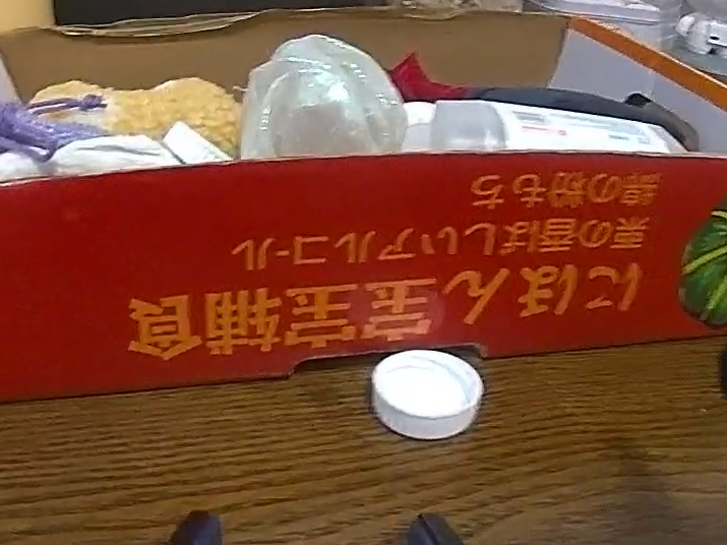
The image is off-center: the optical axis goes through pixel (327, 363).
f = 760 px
### Give three numbers, x, y, z, in cm: the position of the purple knit pouch relative to the camera, with axes x right, y down, z forward.
(-7.8, -5.4, 17.5)

